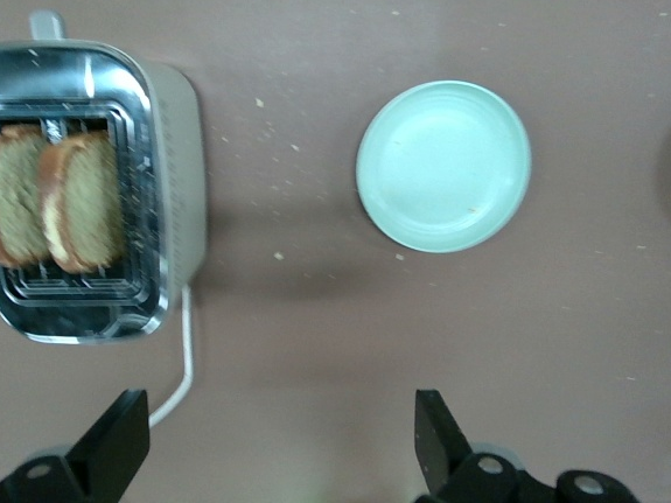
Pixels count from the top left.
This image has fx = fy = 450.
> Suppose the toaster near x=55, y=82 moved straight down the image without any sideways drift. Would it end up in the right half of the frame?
No.
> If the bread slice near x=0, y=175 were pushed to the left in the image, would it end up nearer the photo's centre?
No.
